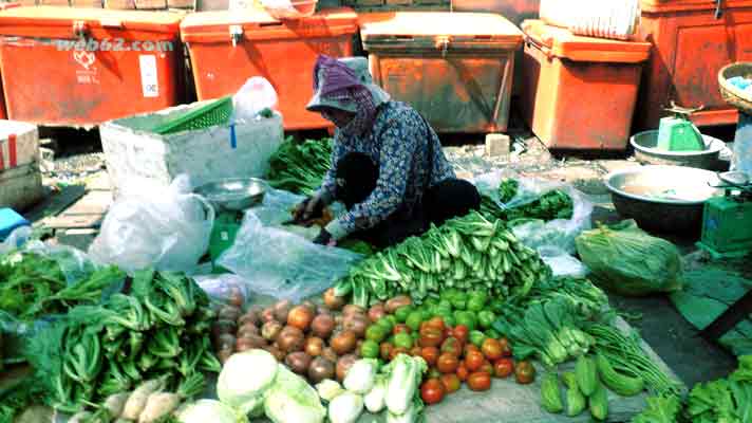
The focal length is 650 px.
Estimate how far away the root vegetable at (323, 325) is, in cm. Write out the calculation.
Edge pixels: (310, 325), (335, 325)
Physical size ≈ 10.7 cm
Size in pixels = 335 − 310 = 25 px
Distance from the camera = focal length × physical size / size in pixels = 650 × 10.7 / 25 = 278.2 cm
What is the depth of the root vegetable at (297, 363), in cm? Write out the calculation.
Edge pixels: (284, 357), (309, 365)
Physical size ≈ 10.6 cm
Size in pixels = √((309 − 284)² + (365 − 357)²) = 26 px
Distance from the camera = focal length × physical size / size in pixels = 650 × 10.6 / 26 = 265.0 cm
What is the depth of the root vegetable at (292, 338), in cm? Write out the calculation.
Edge pixels: (276, 339), (304, 339)
Physical size ≈ 11.8 cm
Size in pixels = 304 − 276 = 28 px
Distance from the camera = focal length × physical size / size in pixels = 650 × 11.8 / 28 = 273.9 cm
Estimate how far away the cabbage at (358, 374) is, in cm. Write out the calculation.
Edge pixels: (343, 376), (376, 376)
Physical size ≈ 12.3 cm
Size in pixels = 376 − 343 = 33 px
Distance from the camera = focal length × physical size / size in pixels = 650 × 12.3 / 33 = 242.3 cm
